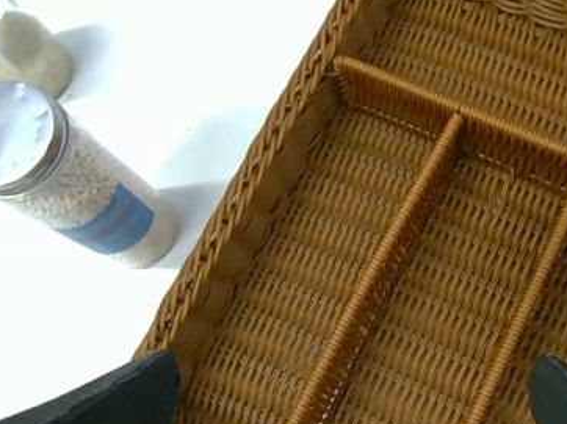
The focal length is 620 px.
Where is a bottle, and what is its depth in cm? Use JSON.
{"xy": [18, 146], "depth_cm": 29.2}
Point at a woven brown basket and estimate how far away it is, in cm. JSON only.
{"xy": [528, 149], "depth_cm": 37.3}
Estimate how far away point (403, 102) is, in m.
0.394
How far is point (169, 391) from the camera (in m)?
0.146
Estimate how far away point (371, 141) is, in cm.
42.7
